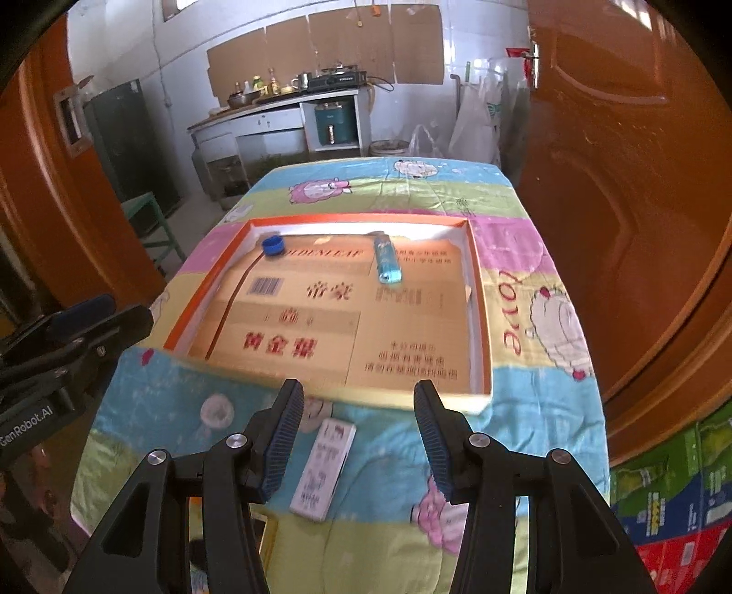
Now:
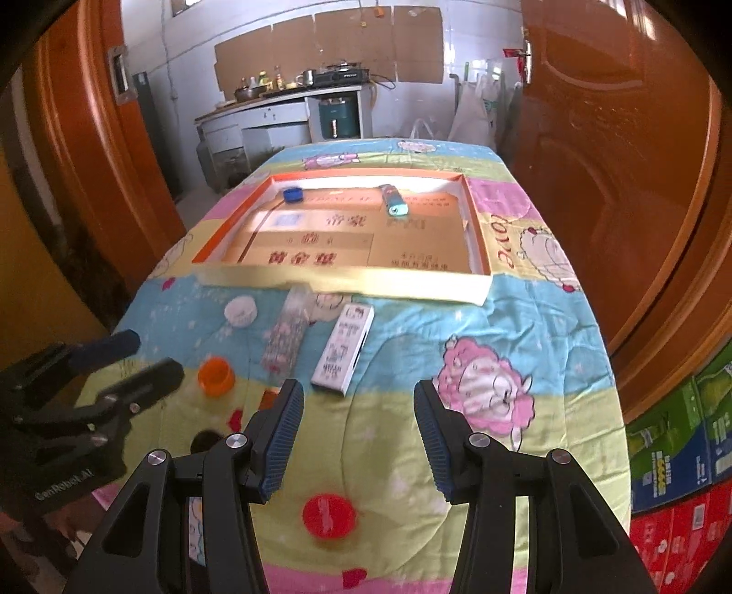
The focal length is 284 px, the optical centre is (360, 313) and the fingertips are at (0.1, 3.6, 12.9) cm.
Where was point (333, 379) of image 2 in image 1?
[311, 510]
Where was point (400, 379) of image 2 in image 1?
[380, 508]
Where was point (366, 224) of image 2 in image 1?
[352, 297]
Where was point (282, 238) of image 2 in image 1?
[259, 314]
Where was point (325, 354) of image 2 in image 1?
[303, 481]
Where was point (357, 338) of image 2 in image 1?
[336, 464]
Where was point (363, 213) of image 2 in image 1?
[349, 278]
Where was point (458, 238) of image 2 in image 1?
[458, 315]
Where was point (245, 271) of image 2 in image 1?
[217, 368]
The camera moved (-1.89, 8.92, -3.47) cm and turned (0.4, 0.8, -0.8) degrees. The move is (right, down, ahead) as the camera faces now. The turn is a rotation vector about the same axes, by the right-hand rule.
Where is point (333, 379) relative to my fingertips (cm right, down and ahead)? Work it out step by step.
In image 1: (311, 510)
Lens distortion: too large to triangulate
Depth ≈ 19.0 cm
Right of the camera ≈ -1.9 cm
Down from the camera ≈ 4.6 cm
From the fingertips = (right, down, depth) − fingertips = (-1.9, 4.6, 19.0) − (0.1, 3.6, 12.9) = (-2.0, 1.0, 6.1) cm
Between the fingers? no
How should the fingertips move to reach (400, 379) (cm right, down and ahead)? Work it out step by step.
In image 1: (380, 508)
Lens distortion: too large to triangulate
Depth ≈ 19.6 cm
Right of the camera ≈ 2.9 cm
Down from the camera ≈ 4.7 cm
From the fingertips = (right, down, depth) − fingertips = (2.9, 4.7, 19.6) − (0.1, 3.6, 12.9) = (2.8, 1.1, 6.7) cm
Between the fingers? no
